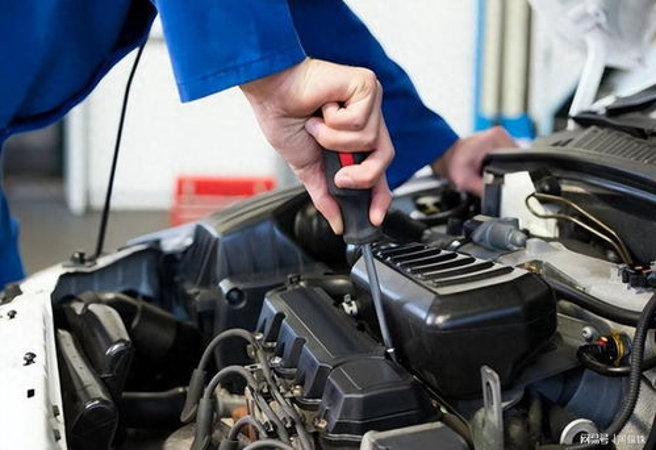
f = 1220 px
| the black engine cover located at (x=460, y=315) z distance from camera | 119 centimetres. |
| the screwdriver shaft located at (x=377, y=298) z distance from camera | 129 centimetres. |
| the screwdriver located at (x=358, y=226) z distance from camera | 129 centimetres. |
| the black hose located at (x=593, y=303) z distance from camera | 130 centimetres. |
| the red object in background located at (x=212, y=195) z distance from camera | 475 centimetres. |
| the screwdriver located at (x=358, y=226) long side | 22 centimetres. |
